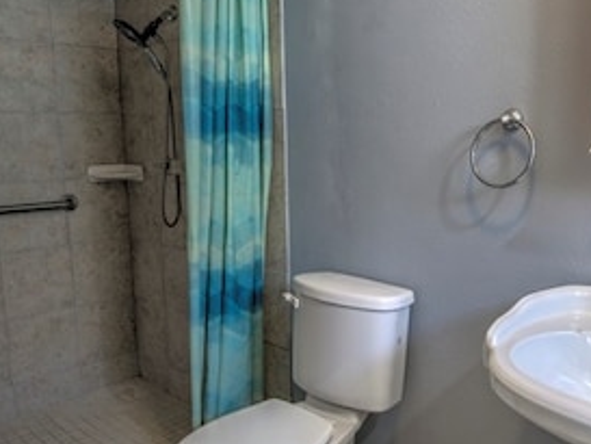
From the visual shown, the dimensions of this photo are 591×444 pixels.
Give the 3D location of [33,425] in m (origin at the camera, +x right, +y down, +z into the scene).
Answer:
(-1.04, 0.83, 2.64)

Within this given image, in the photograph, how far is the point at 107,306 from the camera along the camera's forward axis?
9.56 ft

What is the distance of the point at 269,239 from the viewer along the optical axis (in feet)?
7.32

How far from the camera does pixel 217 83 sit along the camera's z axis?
6.40 feet

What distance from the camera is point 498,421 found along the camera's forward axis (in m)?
1.64

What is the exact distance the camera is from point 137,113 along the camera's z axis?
2799 mm

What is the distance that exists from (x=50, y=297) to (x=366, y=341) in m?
1.58

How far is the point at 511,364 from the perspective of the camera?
112 cm

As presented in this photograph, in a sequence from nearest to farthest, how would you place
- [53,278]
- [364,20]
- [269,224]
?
1. [364,20]
2. [269,224]
3. [53,278]

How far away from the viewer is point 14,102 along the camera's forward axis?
259 centimetres

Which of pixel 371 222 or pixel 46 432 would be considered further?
pixel 46 432

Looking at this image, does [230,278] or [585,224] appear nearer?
[585,224]

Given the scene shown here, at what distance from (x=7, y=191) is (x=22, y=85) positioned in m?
0.42

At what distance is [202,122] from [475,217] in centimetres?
88

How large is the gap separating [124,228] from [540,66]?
2.07 metres

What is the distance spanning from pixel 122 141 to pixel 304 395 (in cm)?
145

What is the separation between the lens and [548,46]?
4.70ft

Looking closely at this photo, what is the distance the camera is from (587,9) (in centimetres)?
135

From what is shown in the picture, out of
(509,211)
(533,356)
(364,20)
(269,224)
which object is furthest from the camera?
(269,224)

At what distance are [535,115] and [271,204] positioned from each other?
1019 mm

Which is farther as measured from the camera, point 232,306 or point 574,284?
point 232,306

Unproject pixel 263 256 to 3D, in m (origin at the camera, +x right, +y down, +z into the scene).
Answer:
(-0.10, 0.12, 2.15)

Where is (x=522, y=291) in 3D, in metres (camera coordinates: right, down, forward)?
(0.61, 0.18, 1.55)
